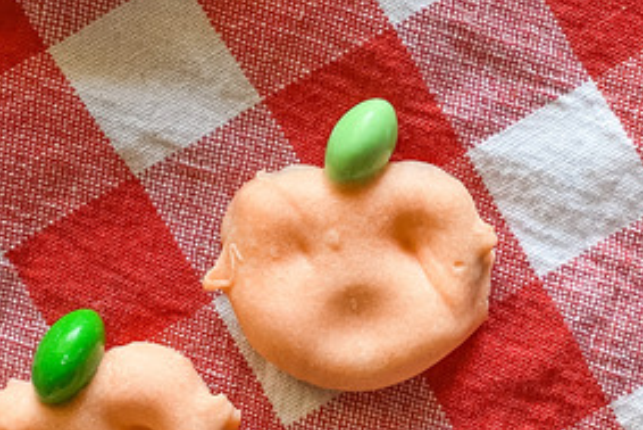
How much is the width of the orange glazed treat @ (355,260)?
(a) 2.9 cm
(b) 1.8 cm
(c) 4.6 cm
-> c
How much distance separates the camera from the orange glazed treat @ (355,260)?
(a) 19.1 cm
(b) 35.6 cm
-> b
